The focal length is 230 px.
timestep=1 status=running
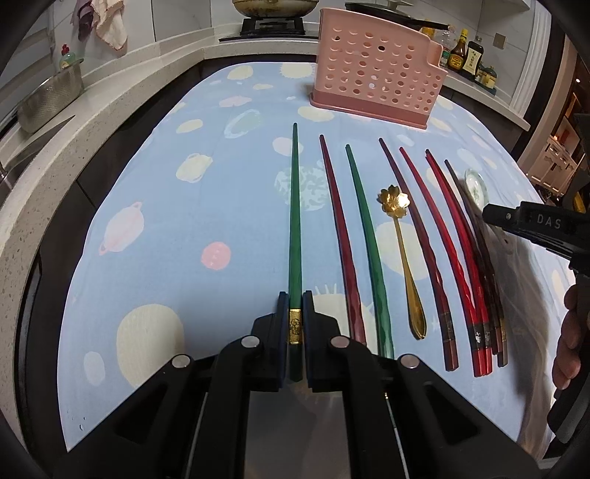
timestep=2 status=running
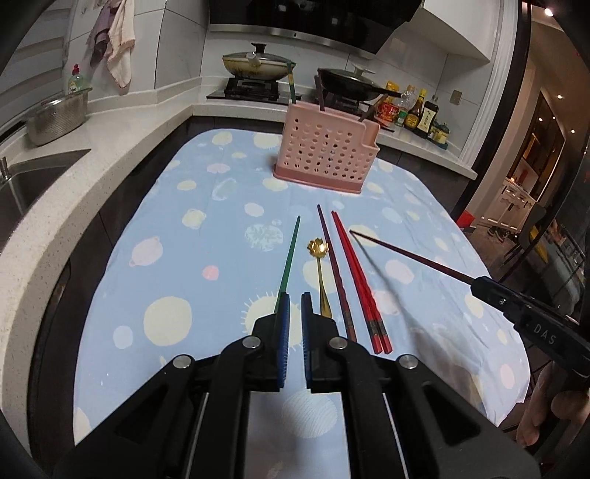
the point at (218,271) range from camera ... 24 centimetres.
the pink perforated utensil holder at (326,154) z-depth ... 39 centimetres.
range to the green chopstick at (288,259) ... 28 centimetres.
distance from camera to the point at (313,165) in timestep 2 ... 40 centimetres.
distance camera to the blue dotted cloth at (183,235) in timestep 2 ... 26 centimetres.
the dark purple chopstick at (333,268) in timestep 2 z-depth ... 28 centimetres.
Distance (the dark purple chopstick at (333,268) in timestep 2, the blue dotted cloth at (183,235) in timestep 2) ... 19 centimetres.
